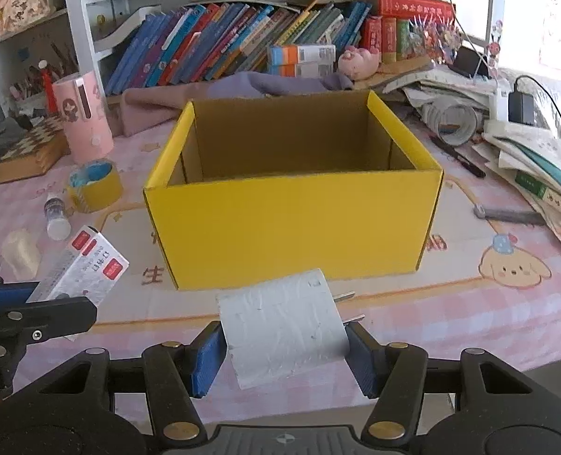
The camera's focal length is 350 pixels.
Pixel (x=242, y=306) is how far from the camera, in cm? 13.2 centimetres
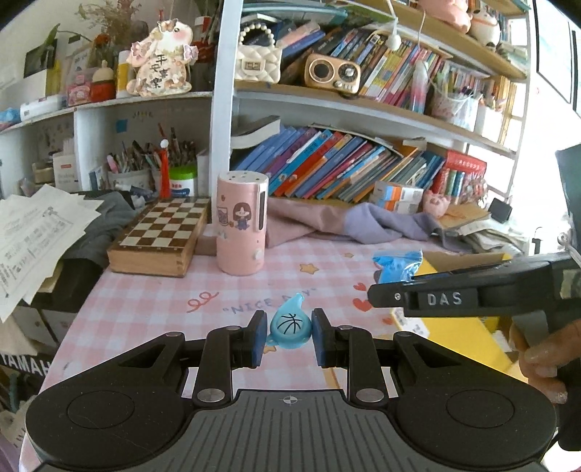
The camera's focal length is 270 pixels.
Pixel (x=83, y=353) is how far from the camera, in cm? 26.0 centimetres
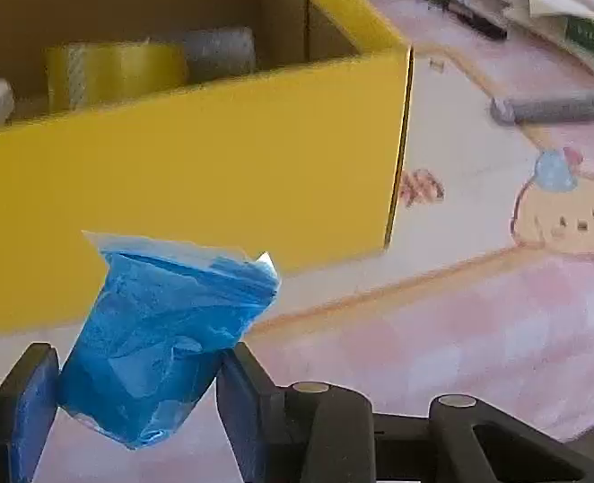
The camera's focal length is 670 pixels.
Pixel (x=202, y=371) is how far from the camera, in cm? 13.0 centimetres
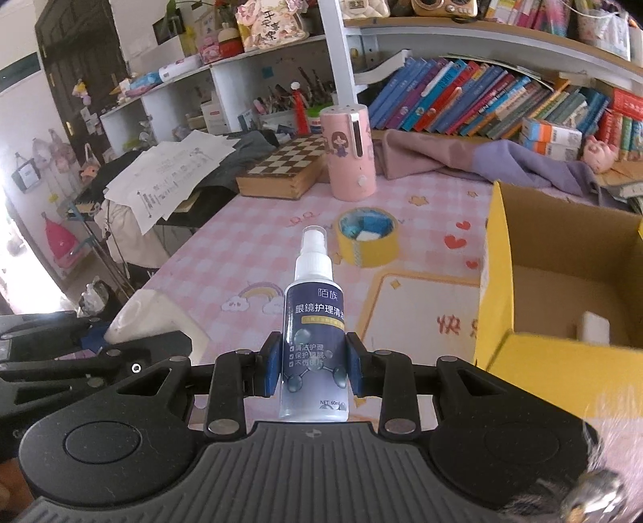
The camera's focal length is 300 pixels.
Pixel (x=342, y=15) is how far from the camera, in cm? 47.2 centimetres
